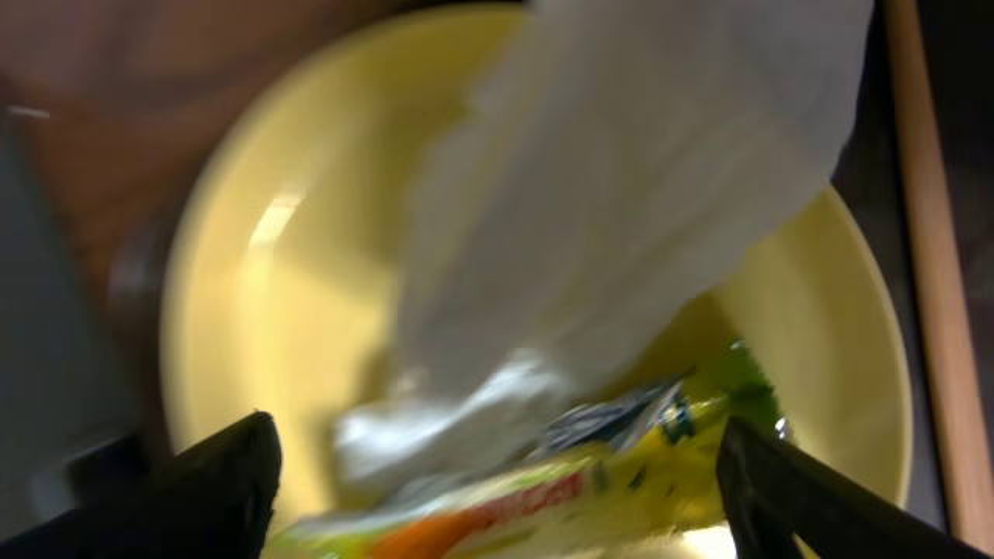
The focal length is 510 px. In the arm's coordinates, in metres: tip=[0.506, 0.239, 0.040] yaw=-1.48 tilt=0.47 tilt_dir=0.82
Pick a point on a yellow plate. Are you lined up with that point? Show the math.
Yellow plate: at (281, 288)
Going straight down, the gripper lands at: (544, 395)
Gap right in the picture ≈ -0.082 m
Gap up in the picture ≈ 0.026 m
Picture right, in the arm's axes = (cos(yaw), sin(yaw)) = (cos(-1.48), sin(-1.48)) = (0.091, -0.996)
Picture up, in the arm's axes = (-sin(yaw), cos(yaw)) = (0.996, 0.091)
Move = gap right · picture right + gap up · picture up = -0.082 · (0.091, -0.996) + 0.026 · (0.996, 0.091) = (0.018, 0.084) m
Target = tip + move = (0.506, 0.239) + (0.018, 0.084) = (0.524, 0.323) m
Distance to move = √(0.018² + 0.084²) = 0.086 m
Lined up (within 0.02 m)? 0.086 ≥ 0.02, so no
